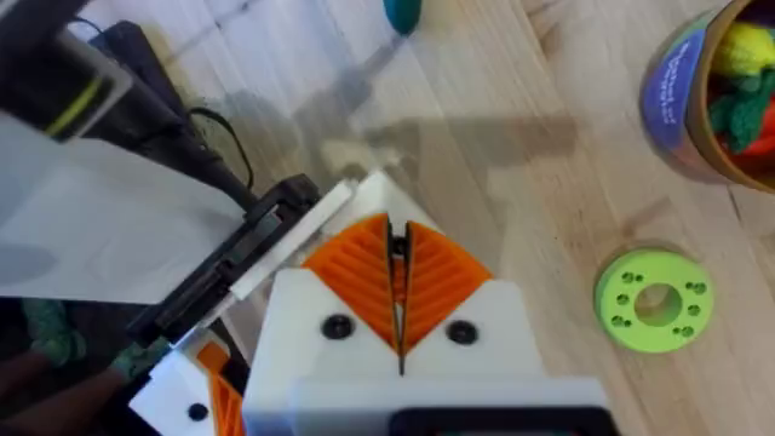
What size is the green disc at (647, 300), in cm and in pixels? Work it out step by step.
True span ≈ 9.1 cm
Edge pixels: (595, 300), (712, 300)
Span in pixels = 712 − 595 = 117 px
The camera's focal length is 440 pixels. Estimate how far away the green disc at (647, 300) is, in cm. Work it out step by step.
Depth = focal length × true span ÷ span in pixels = 440 × 9.1 ÷ 117 = 34.2 cm
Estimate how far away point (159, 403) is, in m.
0.229
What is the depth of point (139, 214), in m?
0.151
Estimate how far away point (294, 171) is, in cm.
38.5
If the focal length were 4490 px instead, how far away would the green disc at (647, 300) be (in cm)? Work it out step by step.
Depth = focal length × true span ÷ span in pixels = 4490 × 9.1 ÷ 117 = 349.2 cm
